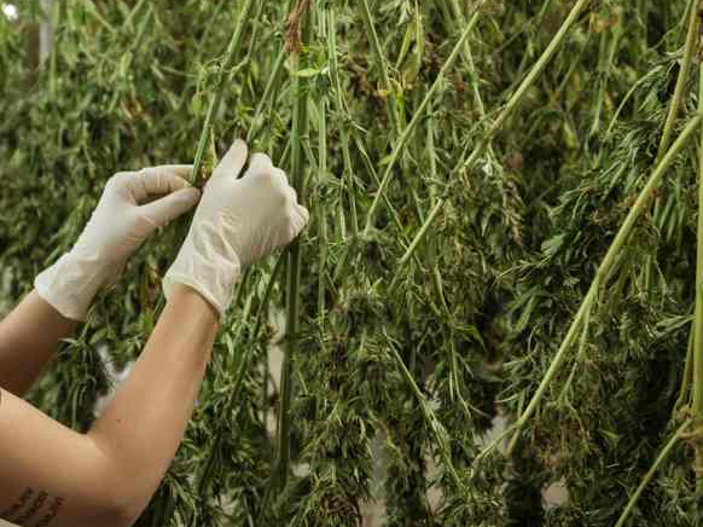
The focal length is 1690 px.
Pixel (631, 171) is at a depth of 5 ft.
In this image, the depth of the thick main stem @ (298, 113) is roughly 5 ft.
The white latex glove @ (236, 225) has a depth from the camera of 5 ft.
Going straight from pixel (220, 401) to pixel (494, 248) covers 1 ft.
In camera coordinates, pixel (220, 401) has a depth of 5 ft.
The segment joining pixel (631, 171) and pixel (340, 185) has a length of 1 ft.
